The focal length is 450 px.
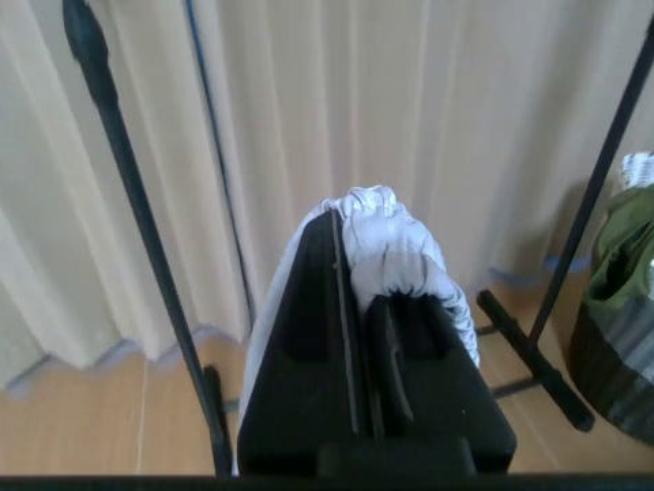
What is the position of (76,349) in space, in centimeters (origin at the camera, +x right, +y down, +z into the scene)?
(-59.6, 24.8, 102.6)

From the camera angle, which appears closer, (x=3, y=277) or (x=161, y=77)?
(x=161, y=77)

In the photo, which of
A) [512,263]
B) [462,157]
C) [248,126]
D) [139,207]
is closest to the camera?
[139,207]

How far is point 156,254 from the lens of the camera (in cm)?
59.0

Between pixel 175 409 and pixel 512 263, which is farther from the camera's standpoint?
pixel 512 263

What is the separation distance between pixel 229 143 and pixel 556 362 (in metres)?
0.888

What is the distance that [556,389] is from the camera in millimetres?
982

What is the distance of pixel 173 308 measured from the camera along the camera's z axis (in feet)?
2.156

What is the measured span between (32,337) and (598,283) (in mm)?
1224

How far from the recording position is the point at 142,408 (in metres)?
0.998

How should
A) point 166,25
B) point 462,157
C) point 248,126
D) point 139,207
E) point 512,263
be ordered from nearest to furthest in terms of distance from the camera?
point 139,207 < point 166,25 < point 248,126 < point 462,157 < point 512,263

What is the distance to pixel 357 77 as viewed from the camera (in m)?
0.828

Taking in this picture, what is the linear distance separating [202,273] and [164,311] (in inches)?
5.14

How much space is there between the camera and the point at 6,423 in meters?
0.974

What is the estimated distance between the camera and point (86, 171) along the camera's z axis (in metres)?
0.759

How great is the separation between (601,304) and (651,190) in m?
0.200

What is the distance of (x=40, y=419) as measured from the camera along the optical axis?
98.1cm

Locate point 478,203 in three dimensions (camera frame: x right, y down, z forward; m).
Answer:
(0.350, -0.097, 1.035)

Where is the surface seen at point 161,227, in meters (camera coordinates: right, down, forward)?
(-0.353, -0.040, 0.927)

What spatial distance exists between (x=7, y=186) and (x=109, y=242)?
0.194 meters

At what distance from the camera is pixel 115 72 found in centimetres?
72.6

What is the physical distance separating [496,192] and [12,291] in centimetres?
109.9

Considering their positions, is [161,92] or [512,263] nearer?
[161,92]
